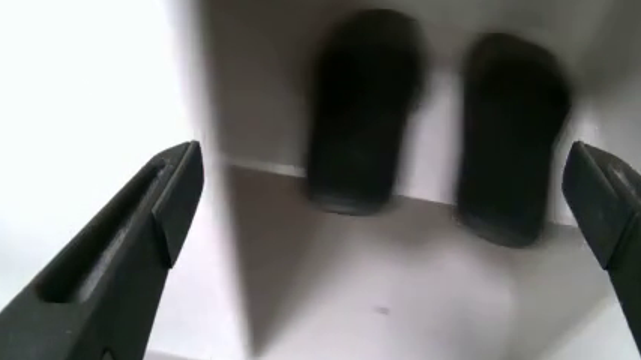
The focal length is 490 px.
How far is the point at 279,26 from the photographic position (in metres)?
0.40

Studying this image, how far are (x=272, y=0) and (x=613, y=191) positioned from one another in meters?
0.34

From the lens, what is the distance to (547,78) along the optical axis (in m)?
0.32

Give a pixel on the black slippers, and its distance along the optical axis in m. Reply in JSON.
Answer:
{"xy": [364, 123], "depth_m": 0.327}

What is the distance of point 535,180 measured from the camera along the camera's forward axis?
290 mm

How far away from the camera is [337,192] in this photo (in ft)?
0.99

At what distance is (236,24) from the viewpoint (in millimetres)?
399

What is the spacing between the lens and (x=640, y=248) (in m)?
0.09

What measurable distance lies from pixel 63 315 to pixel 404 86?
0.983 feet

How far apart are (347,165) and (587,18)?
0.22 meters

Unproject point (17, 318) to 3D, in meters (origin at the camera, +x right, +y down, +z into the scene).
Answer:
(-0.044, 0.020, 0.074)

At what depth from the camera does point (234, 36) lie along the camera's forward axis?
0.40 m

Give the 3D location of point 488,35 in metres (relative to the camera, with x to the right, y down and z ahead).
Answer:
(0.133, -0.114, 0.377)

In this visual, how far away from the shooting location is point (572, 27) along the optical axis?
1.173 ft
